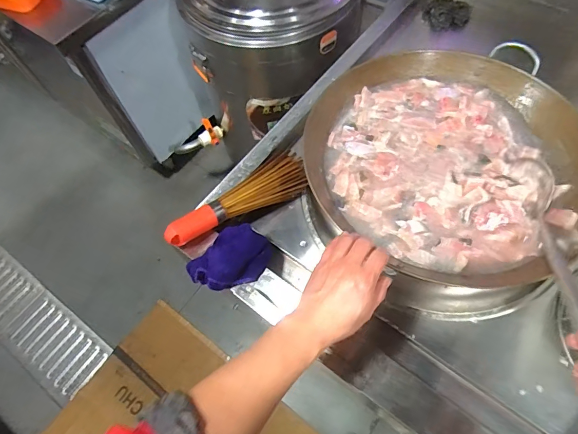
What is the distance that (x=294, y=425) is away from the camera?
1.293m

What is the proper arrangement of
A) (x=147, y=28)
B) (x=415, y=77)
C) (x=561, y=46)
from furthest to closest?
(x=147, y=28), (x=561, y=46), (x=415, y=77)

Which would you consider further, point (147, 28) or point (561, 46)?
point (147, 28)

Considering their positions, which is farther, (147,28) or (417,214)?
(147,28)

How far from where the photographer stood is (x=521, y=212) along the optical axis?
24.25 inches

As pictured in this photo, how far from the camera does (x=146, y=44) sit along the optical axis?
1.313 m

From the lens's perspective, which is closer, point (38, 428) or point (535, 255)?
point (535, 255)

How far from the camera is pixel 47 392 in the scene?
1.394 meters

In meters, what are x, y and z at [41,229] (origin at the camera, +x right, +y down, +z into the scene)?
(-1.037, 0.051, 1.597)

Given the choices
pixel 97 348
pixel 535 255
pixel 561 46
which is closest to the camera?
pixel 535 255

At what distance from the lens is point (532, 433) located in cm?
61.4

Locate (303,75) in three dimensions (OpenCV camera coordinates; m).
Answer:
(0.045, -0.437, 1.175)

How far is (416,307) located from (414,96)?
41.2 cm

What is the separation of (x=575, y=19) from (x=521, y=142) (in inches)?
20.38

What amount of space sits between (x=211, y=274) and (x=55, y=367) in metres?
1.171

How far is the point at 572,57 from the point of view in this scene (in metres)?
0.978

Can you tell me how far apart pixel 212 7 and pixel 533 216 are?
100.5 centimetres

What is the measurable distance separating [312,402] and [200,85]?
4.307 feet

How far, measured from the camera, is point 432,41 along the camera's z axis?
1062 mm

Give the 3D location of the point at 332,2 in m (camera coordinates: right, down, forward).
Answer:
(0.121, -0.598, 1.064)

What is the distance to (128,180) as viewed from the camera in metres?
1.733

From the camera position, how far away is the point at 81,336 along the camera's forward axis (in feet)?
4.931

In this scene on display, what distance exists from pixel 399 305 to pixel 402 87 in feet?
1.426
